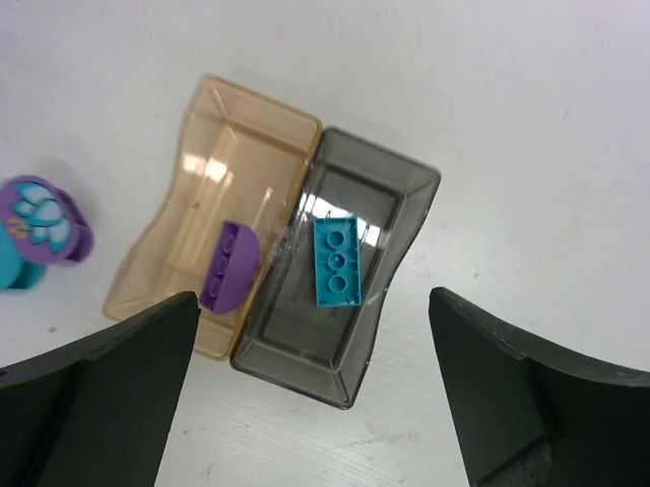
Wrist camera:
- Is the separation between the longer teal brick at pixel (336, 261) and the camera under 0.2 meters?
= nope
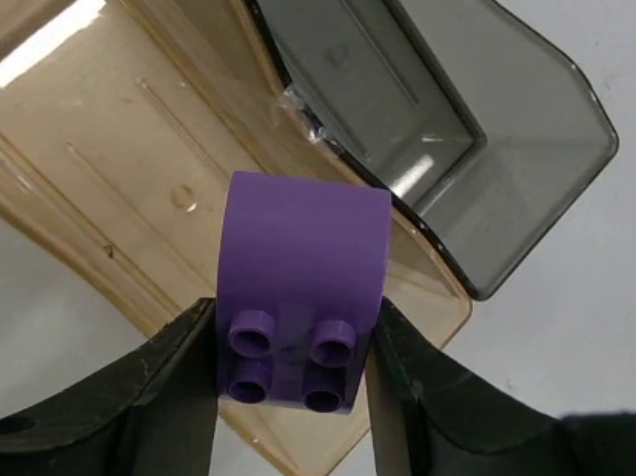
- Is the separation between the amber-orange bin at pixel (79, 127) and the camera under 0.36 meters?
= yep
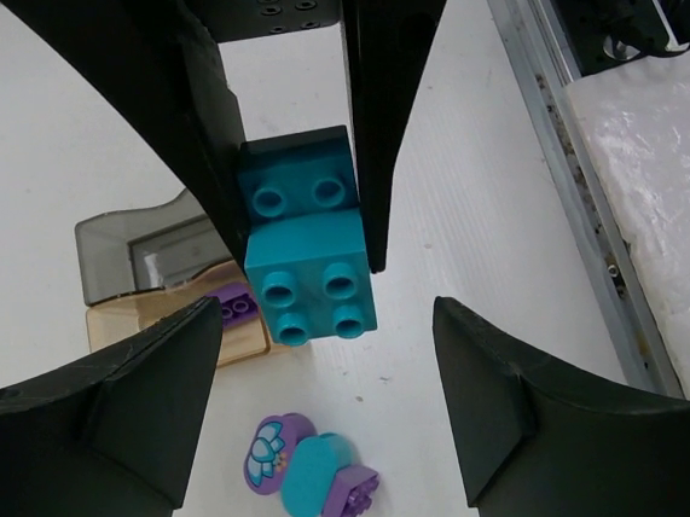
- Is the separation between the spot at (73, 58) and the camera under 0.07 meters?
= nope
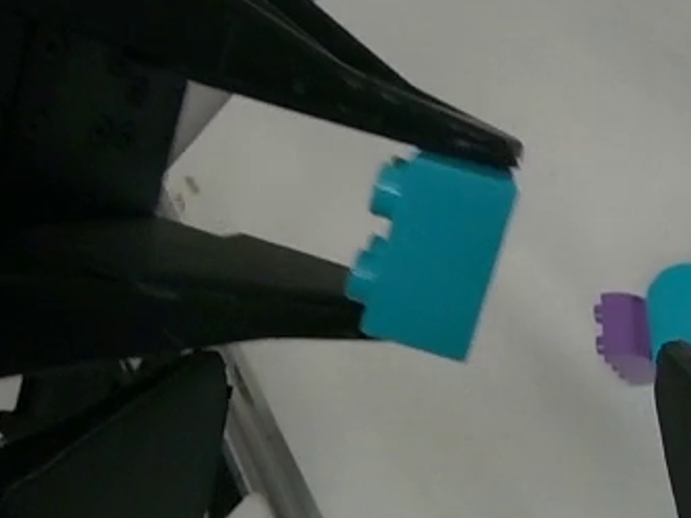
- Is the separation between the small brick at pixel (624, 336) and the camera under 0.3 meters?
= nope
